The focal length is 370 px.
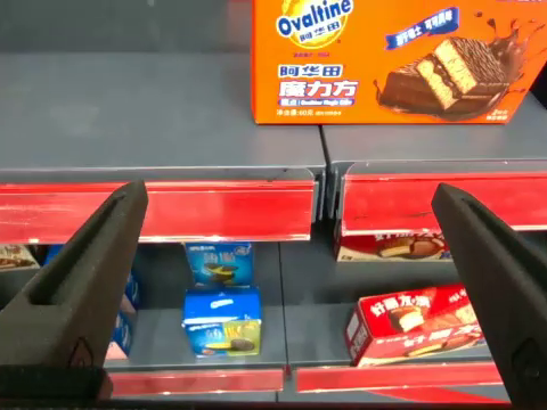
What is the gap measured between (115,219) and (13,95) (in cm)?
24.2

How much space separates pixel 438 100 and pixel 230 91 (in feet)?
0.470

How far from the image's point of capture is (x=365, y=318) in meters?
0.486

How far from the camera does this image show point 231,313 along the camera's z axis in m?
0.467

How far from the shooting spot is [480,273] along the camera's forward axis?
9.9 cm

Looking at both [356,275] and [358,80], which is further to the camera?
[356,275]

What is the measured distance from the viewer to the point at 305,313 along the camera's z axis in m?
0.593

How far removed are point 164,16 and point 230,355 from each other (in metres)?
0.446

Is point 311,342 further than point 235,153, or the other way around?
point 311,342

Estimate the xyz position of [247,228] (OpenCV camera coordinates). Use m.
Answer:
(-0.017, 0.015, 0.245)

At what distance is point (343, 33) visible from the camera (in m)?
0.210

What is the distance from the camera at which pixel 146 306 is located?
0.591m

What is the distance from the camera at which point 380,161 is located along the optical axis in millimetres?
235

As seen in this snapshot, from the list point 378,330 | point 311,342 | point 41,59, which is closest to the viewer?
point 41,59

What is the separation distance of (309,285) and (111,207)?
0.546 meters

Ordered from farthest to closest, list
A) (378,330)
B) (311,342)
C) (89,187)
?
1. (311,342)
2. (378,330)
3. (89,187)

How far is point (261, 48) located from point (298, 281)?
466 millimetres

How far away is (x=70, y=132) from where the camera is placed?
24.7 centimetres

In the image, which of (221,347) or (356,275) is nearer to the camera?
(221,347)

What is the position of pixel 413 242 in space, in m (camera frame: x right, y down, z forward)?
(0.225, 0.060, 0.613)

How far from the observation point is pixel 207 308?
0.470 meters

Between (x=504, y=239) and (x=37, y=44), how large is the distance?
366 mm

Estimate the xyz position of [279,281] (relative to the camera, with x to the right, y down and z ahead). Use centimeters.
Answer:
(0.9, 12.7, 62.3)
